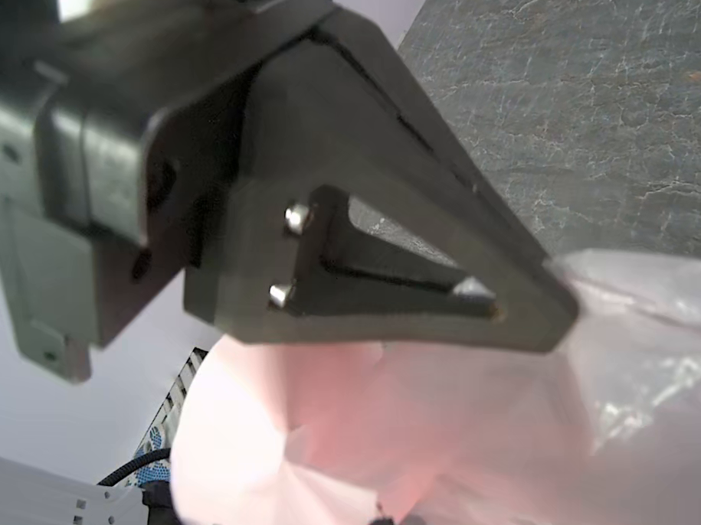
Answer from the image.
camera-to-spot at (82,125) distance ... 7.8 cm
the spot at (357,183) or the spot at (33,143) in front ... the spot at (33,143)
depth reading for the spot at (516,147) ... 47.3 cm
